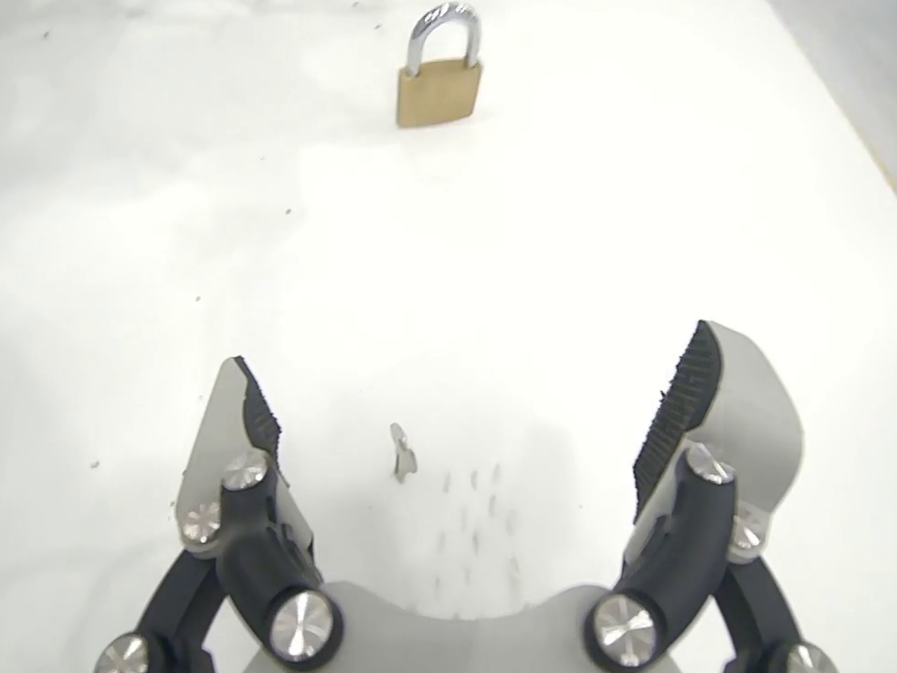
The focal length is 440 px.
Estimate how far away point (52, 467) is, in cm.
15.9
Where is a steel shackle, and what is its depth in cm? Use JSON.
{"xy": [459, 12], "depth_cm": 19.5}
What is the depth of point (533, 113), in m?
0.26
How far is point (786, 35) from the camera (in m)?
0.35
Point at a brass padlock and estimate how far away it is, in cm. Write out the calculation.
Pixel: (435, 92)
Edge pixels: (437, 123), (443, 4)
Span in pixels = √((443 - 437)² + (123 - 4)²) = 119 px
Real span ≈ 6.0 cm
Depth = focal length × real span / span in pixels = 440 × 6.0 / 119 = 22.2 cm
